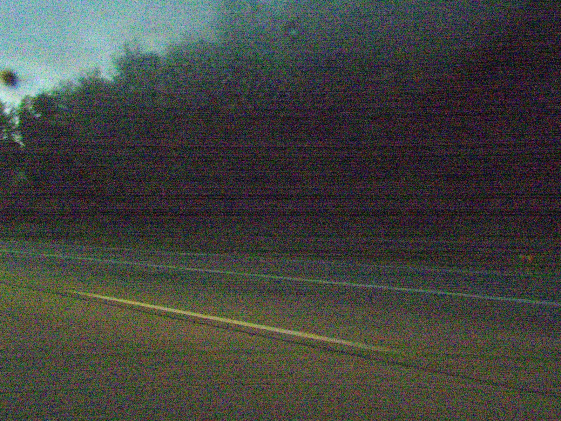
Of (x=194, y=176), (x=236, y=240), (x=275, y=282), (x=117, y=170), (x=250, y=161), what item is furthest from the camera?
(x=117, y=170)

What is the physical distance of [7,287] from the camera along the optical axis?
7715 mm

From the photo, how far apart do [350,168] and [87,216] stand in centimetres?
3413

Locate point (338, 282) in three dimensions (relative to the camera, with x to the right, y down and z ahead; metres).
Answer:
(1.42, 1.70, 8.46)

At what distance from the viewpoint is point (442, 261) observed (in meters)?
11.5

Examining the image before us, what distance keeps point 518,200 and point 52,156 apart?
55.7 m

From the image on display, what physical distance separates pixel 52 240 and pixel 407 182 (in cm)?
2346

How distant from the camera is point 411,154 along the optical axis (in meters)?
27.5

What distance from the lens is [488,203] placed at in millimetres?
20415

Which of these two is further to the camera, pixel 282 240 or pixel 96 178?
pixel 96 178

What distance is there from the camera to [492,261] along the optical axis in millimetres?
10982

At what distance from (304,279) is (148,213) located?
79.2ft

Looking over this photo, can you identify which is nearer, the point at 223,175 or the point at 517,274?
the point at 517,274

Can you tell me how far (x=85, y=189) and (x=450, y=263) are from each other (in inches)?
1784

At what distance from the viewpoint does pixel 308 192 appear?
997 inches

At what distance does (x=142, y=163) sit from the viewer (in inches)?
1454

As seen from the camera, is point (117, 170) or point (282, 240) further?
point (117, 170)

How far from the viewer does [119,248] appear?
18.4 meters

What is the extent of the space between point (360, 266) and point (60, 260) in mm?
11007

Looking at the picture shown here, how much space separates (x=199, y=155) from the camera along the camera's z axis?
33363mm

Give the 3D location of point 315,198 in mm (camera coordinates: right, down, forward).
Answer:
(2394, -776, 23734)

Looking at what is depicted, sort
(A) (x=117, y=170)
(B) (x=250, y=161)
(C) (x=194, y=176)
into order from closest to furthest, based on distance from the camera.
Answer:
1. (B) (x=250, y=161)
2. (C) (x=194, y=176)
3. (A) (x=117, y=170)

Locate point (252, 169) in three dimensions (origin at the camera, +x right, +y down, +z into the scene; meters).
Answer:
(-2.31, -3.25, 28.21)
